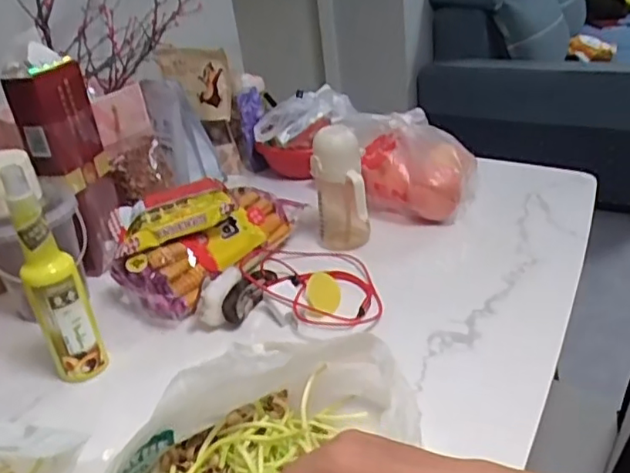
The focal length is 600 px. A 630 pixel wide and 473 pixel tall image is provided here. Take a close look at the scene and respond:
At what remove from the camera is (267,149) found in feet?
3.543

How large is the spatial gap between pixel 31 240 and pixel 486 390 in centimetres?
48.6

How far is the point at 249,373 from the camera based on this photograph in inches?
20.01

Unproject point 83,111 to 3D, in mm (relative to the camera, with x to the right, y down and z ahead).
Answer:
(-311, -169, 834)

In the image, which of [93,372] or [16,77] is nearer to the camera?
[93,372]

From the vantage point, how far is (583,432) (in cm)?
96.9

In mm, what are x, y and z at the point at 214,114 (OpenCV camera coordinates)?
(-183, -225, 1117)

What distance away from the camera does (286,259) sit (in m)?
0.839

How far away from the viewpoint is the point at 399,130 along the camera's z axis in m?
0.932

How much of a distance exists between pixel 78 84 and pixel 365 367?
543 millimetres

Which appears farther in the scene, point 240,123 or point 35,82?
point 240,123

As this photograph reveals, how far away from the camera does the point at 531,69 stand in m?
2.241

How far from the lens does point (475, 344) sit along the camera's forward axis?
0.651m

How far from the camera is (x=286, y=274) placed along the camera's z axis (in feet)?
2.653

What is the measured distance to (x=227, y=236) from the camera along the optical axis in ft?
2.686

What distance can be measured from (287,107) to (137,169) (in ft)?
0.854

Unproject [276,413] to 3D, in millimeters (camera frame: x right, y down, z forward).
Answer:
(-36, 166, 567)

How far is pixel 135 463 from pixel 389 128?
626 mm

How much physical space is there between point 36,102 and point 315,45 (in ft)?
6.435

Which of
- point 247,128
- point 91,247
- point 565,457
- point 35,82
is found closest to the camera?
point 35,82

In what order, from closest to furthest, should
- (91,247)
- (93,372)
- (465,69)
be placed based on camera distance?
1. (93,372)
2. (91,247)
3. (465,69)

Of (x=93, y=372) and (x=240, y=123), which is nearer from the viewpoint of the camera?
(x=93, y=372)

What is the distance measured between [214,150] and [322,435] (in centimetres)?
68.6
